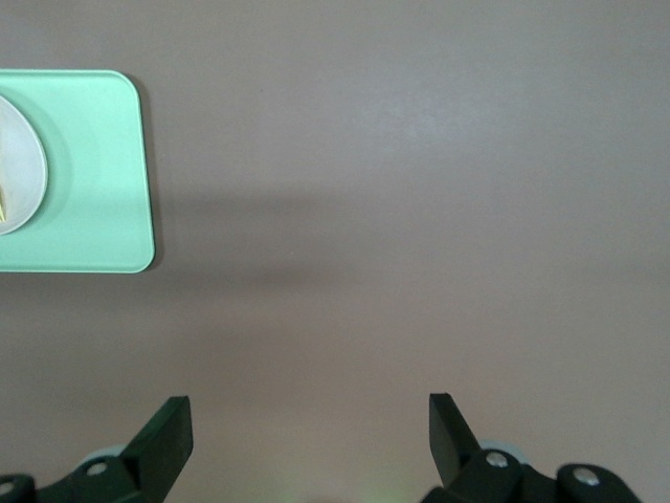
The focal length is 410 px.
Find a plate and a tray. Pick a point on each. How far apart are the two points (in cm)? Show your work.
Plate: pixel (22, 152), depth ≈ 53.5 cm
Tray: pixel (89, 225), depth ≈ 56.1 cm
Gap across the image ≈ 12.2 cm
Depth gap = 56.1 - 53.5 = 2.6 cm
Total distance = √(gap across the image² + depth gap²) = √(12.2² + 2.6²) = 12.5 cm
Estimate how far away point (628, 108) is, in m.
0.508
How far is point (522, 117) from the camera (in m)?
0.515
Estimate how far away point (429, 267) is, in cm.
56.7
